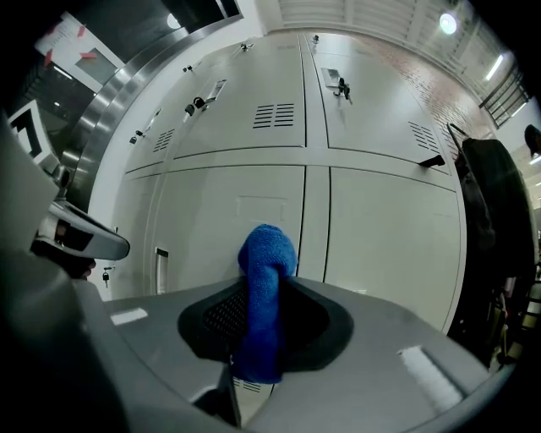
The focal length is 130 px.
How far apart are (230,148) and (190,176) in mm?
84

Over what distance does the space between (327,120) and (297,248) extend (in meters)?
0.195

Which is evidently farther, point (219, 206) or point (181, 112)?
point (181, 112)

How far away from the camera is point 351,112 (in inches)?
6.23

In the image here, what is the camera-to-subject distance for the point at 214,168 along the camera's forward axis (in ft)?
0.609

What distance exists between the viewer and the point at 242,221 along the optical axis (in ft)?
0.526

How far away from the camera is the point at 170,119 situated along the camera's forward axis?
264mm

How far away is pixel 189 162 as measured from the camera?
0.662ft

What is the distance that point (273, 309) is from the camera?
3.06 inches

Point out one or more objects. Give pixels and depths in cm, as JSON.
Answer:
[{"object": "blue cloth", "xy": [264, 282], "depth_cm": 7.9}]

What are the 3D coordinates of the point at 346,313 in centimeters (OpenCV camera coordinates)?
(3.6, 4.7, 4.6)

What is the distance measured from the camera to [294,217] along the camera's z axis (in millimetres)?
148

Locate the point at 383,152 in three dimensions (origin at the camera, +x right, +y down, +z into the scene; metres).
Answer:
(0.162, -0.089, 0.138)

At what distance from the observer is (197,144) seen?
20.8cm

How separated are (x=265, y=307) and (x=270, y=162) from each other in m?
0.162

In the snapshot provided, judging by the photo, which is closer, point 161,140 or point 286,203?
point 286,203

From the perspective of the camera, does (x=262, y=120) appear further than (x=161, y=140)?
No

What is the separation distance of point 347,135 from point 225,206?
0.204 metres
